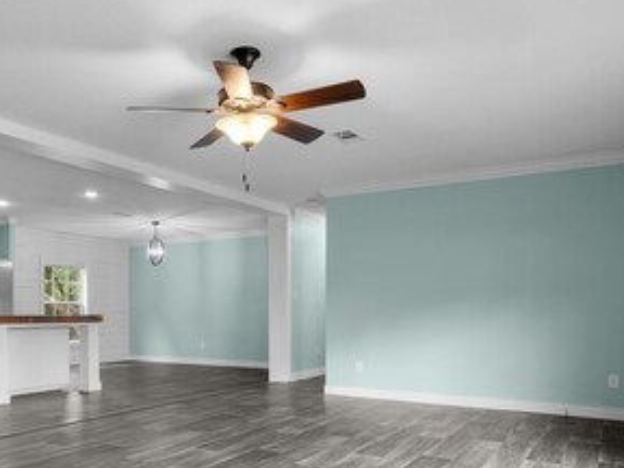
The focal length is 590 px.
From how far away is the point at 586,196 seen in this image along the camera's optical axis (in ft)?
19.6

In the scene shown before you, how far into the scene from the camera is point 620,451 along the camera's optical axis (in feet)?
14.1

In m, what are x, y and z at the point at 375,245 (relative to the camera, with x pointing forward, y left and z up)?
(6.83, -0.65, -0.17)

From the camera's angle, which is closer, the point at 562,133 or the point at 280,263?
the point at 562,133

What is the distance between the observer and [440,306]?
6393mm

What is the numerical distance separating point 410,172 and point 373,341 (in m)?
1.87

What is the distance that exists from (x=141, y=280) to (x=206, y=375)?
3.24 meters

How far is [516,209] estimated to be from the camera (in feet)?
20.4

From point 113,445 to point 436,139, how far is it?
11.6 ft

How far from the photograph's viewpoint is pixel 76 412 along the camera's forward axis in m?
5.21

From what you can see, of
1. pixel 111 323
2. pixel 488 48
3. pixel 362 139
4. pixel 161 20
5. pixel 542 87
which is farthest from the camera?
pixel 111 323

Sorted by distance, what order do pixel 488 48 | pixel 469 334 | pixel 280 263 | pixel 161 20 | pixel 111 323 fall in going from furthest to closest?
pixel 111 323 > pixel 280 263 > pixel 469 334 > pixel 488 48 > pixel 161 20

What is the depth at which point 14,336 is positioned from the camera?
6095 millimetres

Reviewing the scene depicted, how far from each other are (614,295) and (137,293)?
803 centimetres

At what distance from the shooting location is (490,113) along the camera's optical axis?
4.64 m

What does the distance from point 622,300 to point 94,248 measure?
8206 millimetres

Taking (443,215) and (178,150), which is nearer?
(178,150)

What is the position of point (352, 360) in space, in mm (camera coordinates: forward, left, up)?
(6790, -414, -1477)

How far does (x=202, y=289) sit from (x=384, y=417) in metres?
5.67

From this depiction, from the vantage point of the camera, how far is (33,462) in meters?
3.39

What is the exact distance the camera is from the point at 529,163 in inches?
241

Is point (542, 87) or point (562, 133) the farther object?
point (562, 133)

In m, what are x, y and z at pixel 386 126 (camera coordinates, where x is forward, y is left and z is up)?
(4.83, -0.52, 0.79)
